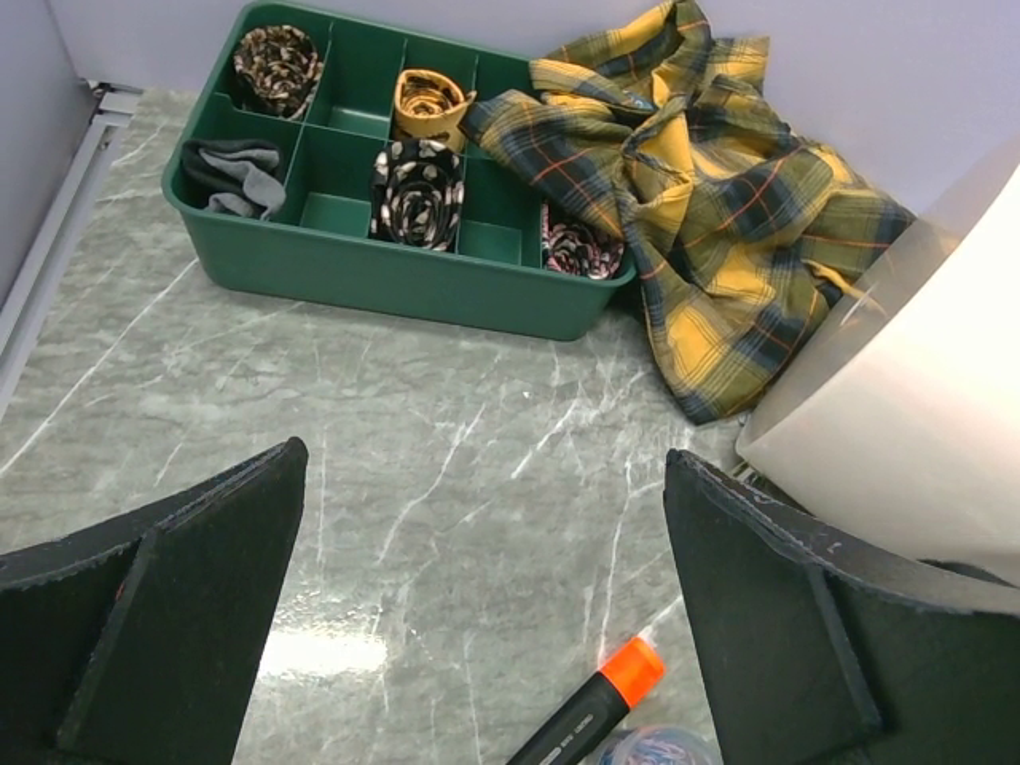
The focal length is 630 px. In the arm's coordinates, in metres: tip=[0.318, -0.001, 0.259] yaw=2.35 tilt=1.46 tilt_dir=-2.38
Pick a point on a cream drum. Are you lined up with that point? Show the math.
Cream drum: pixel (909, 415)
Spot straight below the gripper: (403, 649)
Error right in the picture ≈ 0.211 m
Error up in the picture ≈ 0.083 m
Picture right, in the arm's axes = (cos(yaw), sin(yaw)) = (cos(2.35), sin(2.35)) = (-0.703, 0.711)
Picture up, in the arm's axes = (-sin(yaw), cos(yaw)) = (-0.711, -0.703)
Move = error right · picture right + error up · picture up = 0.211 · (-0.703, 0.711) + 0.083 · (-0.711, -0.703) = (-0.207, 0.092) m
Goal = tip + move = (0.318, -0.001) + (-0.207, 0.092) = (0.111, 0.091) m
Distance to move = √((-0.207)² + 0.092²) = 0.227 m
Lined up (within 0.02 m)? 0.227 ≥ 0.02, so no
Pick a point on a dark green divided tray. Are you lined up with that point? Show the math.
Dark green divided tray: pixel (343, 263)
Spot straight below the gripper: (403, 649)
Error right in the picture ≈ -0.067 m
Error up in the picture ≈ 0.219 m
Picture right, in the arm's axes = (cos(yaw), sin(yaw)) = (cos(2.35), sin(2.35)) = (-0.703, 0.711)
Picture up, in the arm's axes = (-sin(yaw), cos(yaw)) = (-0.711, -0.703)
Move = error right · picture right + error up · picture up = -0.067 · (-0.703, 0.711) + 0.219 · (-0.711, -0.703) = (-0.109, -0.202) m
Goal = tip + move = (0.318, -0.001) + (-0.109, -0.202) = (0.209, -0.203) m
Distance to move = √((-0.109)² + (-0.202)²) = 0.230 m
Lined up (within 0.02 m)? 0.230 ≥ 0.02, so no
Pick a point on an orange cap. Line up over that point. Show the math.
Orange cap: pixel (633, 671)
Spot straight below the gripper: (403, 649)
Error right in the picture ≈ 0.132 m
Error up in the picture ≈ -0.008 m
Picture right, in the arm's axes = (cos(yaw), sin(yaw)) = (cos(2.35), sin(2.35)) = (-0.703, 0.711)
Picture up, in the arm's axes = (-sin(yaw), cos(yaw)) = (-0.711, -0.703)
Move = error right · picture right + error up · picture up = 0.132 · (-0.703, 0.711) + (-0.008) · (-0.711, -0.703) = (-0.087, 0.099) m
Goal = tip + move = (0.318, -0.001) + (-0.087, 0.099) = (0.231, 0.098) m
Distance to move = √((-0.087)² + 0.099²) = 0.132 m
Lined up before the move (within 0.02 m)? 0.132 ≥ 0.02, so no
